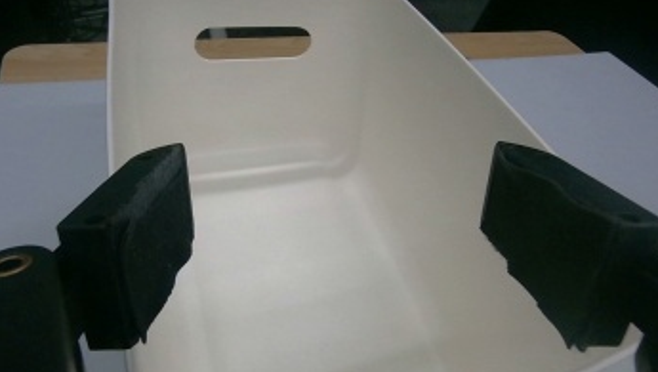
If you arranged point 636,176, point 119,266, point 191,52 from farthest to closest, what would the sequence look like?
point 636,176 > point 191,52 > point 119,266

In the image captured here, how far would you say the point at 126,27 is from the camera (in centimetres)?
22.9

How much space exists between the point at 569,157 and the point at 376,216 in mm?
257

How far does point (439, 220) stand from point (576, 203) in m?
0.192

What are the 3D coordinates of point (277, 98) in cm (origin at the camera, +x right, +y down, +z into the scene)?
(-4.1, -7.0, 32.7)

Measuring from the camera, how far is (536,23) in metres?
1.278

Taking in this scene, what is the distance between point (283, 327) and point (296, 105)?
0.173 m

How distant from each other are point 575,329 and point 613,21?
1248 millimetres

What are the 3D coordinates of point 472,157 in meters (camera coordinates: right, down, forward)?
(0.079, -0.016, 0.234)

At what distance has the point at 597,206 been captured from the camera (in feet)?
0.251

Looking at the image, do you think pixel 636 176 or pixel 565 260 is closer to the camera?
pixel 565 260

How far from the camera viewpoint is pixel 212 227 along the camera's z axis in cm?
29.5

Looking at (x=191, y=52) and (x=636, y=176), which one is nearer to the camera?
(x=191, y=52)

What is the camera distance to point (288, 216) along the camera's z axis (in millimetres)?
317

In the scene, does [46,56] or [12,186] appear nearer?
[12,186]

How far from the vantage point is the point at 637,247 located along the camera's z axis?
0.237 ft

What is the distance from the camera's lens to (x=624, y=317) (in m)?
0.077

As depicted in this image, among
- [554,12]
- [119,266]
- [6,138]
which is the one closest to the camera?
[119,266]

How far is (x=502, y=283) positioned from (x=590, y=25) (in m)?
1.165

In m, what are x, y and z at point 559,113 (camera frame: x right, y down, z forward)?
(0.276, -0.087, 0.507)

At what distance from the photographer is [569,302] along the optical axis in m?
0.081

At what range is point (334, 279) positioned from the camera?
29.0 cm

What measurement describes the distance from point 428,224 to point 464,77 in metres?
0.098
